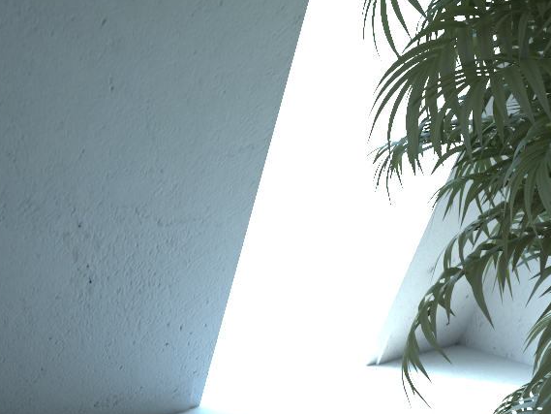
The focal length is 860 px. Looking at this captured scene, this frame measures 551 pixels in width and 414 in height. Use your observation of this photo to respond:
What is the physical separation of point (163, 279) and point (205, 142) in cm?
47

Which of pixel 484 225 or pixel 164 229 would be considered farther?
pixel 164 229

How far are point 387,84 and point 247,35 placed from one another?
1049mm

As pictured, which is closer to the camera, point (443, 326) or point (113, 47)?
point (113, 47)

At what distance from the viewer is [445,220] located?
110 inches

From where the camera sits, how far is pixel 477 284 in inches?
43.7

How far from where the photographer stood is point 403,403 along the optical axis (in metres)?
2.75

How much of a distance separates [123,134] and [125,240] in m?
0.34

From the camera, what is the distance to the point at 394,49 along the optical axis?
0.95 metres

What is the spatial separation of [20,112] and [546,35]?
1.18m

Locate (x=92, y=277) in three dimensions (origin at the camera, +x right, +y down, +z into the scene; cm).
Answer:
(-48, 19, 223)

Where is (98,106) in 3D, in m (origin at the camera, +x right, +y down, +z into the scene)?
(-0.39, -0.22, 1.89)

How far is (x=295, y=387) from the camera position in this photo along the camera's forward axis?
299 cm

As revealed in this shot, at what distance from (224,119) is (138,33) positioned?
0.35 metres

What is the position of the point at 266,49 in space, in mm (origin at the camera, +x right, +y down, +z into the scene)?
(-21, -365, 1998)

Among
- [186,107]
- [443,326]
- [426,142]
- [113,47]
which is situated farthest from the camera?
[443,326]

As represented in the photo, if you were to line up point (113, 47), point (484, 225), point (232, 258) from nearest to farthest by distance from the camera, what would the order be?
point (484, 225)
point (113, 47)
point (232, 258)

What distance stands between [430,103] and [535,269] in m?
2.26

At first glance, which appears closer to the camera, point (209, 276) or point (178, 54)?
point (178, 54)

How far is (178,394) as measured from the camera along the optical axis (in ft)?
9.03

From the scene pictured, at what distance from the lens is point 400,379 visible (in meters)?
2.99

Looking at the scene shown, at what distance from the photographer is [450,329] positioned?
3278 millimetres

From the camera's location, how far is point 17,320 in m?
2.21
